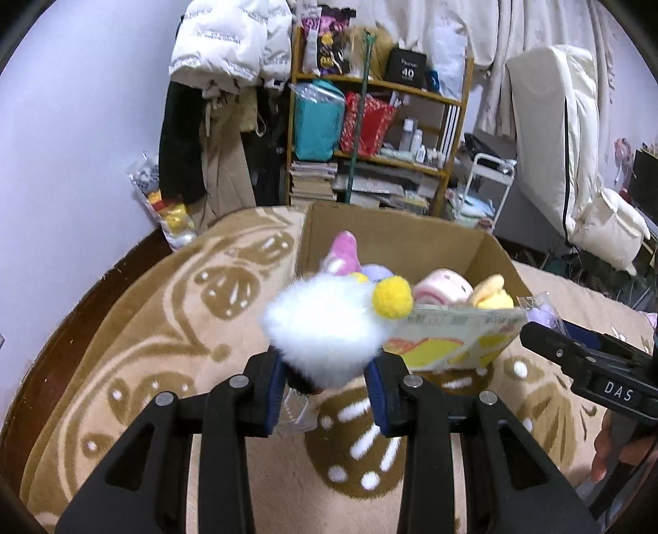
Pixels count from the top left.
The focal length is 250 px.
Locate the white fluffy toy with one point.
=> 325,325
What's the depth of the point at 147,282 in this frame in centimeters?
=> 36.7 centimeters
